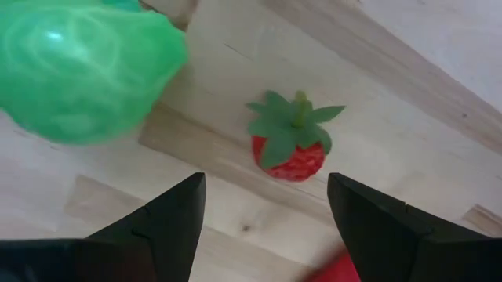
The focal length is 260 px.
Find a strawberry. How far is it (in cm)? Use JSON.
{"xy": [289, 146], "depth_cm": 9.6}
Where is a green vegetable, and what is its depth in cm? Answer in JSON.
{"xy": [82, 70], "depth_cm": 7.0}
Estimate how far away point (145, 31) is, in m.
0.084
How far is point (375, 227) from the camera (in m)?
0.076
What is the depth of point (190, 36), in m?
0.105
